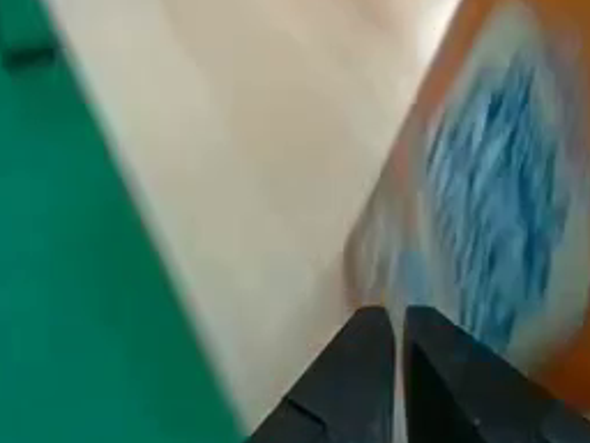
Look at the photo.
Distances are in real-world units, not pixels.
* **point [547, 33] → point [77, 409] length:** 26.2 centimetres
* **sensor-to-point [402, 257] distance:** 14.4 centimetres
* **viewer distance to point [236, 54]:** 22.0 centimetres
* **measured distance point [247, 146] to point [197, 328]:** 5.4 centimetres
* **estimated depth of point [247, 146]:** 20.4 centimetres
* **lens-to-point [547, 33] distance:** 9.3 centimetres
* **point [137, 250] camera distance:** 34.5 centimetres
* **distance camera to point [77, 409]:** 30.5 centimetres
